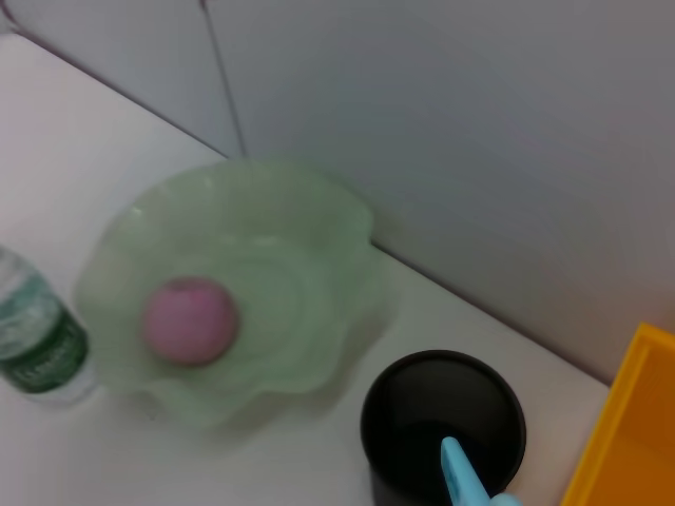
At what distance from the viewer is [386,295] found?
49.5cm

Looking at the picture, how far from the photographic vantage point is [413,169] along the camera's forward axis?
41.2 cm

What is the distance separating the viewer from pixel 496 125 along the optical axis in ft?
1.10

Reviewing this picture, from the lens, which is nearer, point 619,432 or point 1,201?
point 619,432

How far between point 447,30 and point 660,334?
0.20 meters

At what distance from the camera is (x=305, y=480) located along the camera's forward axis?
416 millimetres

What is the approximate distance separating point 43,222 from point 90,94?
0.577ft

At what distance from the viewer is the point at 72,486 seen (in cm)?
42.5

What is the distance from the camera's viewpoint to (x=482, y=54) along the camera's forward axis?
0.31m

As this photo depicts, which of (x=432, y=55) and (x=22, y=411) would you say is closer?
(x=432, y=55)

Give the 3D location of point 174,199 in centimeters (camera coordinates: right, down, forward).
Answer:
(-13.5, -4.3, 50.6)

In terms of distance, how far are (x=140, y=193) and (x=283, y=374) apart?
236 millimetres

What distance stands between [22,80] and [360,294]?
1.614 feet

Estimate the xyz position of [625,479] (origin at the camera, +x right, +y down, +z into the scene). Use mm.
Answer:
(175, 140, 401)

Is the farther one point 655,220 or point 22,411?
point 22,411

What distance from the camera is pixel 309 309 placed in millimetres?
490

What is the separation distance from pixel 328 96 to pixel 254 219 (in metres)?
0.14

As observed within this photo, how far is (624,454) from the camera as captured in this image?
0.41 m

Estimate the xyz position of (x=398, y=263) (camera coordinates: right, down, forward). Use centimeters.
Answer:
(4.3, 0.7, 51.2)

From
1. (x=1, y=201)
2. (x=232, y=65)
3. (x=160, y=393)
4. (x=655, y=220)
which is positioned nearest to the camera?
(x=655, y=220)

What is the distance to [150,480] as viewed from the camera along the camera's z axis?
42.4 cm

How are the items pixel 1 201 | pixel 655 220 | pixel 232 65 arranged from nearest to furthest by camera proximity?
pixel 655 220 < pixel 232 65 < pixel 1 201

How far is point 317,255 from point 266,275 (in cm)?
4.5
